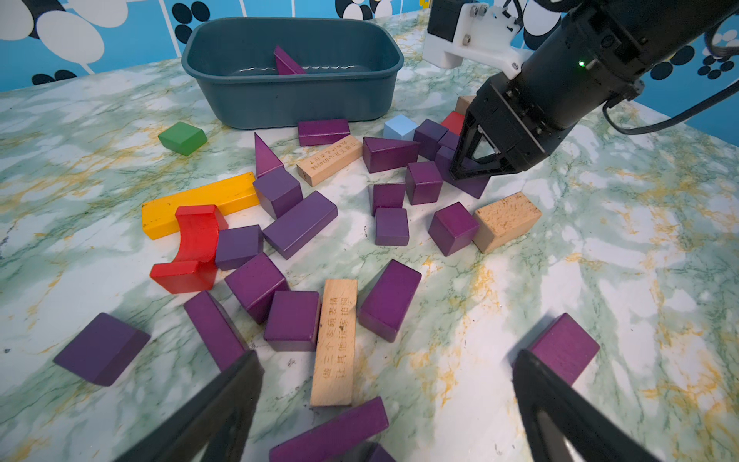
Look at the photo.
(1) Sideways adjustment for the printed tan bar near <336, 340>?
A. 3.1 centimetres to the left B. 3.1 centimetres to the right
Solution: A
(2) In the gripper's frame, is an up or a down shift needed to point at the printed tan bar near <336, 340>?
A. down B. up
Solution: A
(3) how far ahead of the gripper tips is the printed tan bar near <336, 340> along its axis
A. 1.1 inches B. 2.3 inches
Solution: B
